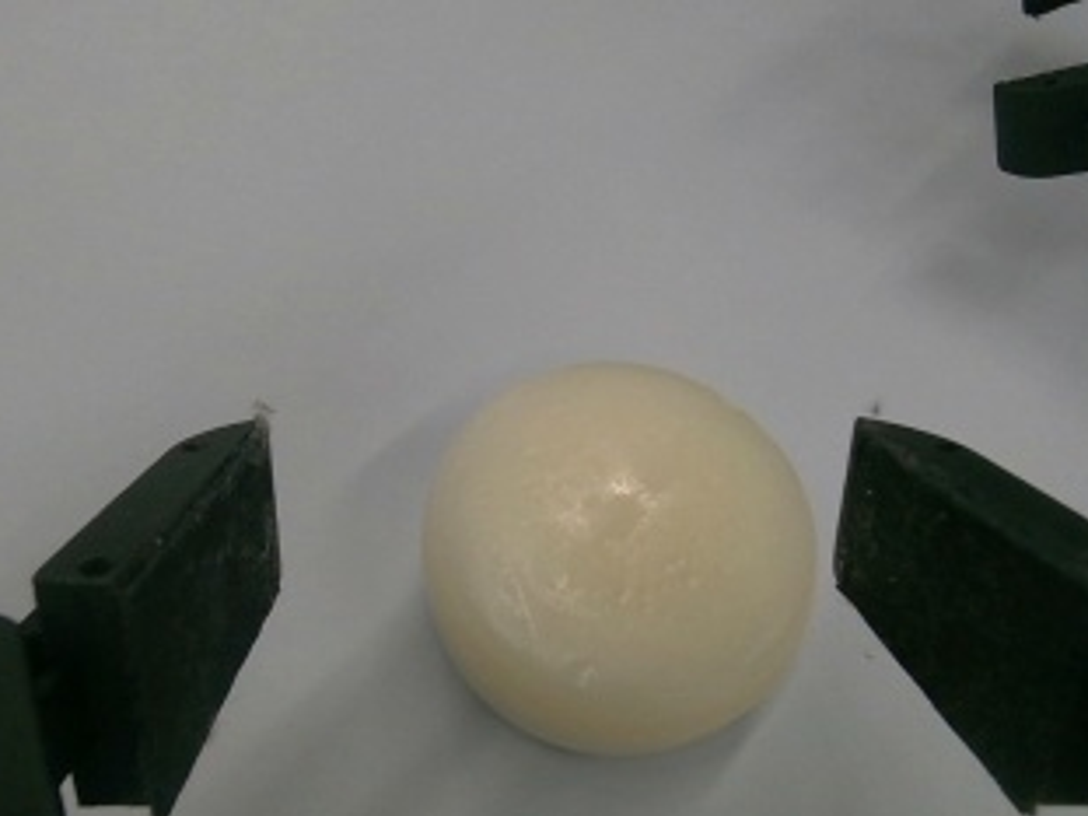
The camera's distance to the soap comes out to 5 inches.
